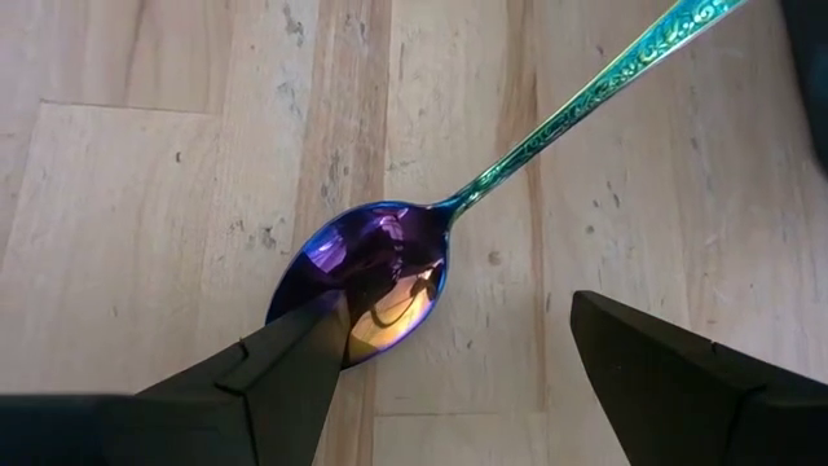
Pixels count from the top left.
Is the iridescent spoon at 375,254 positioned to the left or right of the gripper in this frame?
left
